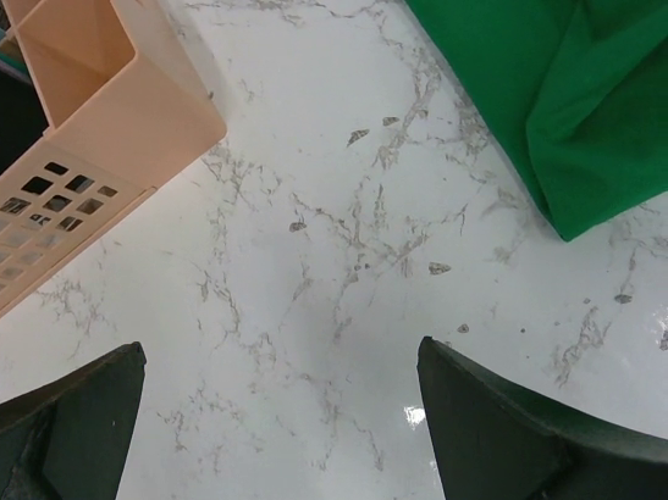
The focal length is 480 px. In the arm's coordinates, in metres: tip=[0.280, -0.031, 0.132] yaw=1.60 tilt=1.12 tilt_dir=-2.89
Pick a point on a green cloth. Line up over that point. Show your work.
Green cloth: at (563, 76)
Spot straight below the gripper: (375, 366)
Offset right in the picture ≈ 0.101 m
Offset up in the picture ≈ 0.130 m
Picture right, in the arm's axes = (cos(yaw), sin(yaw)) = (cos(1.60), sin(1.60)) = (-0.029, 1.000)
Picture up, in the arm's axes = (-sin(yaw), cos(yaw)) = (-1.000, -0.029)
Move = offset right × picture right + offset up × picture up = 0.101 × (-0.029, 1.000) + 0.130 × (-1.000, -0.029) = (-0.133, 0.097) m
Target = tip + move = (0.280, -0.031) + (-0.133, 0.097) = (0.147, 0.066) m
Distance to move = √((-0.133)² + 0.097²) = 0.165 m
Lined up to begin with (within 0.02 m)? 0.165 ≥ 0.02, so no
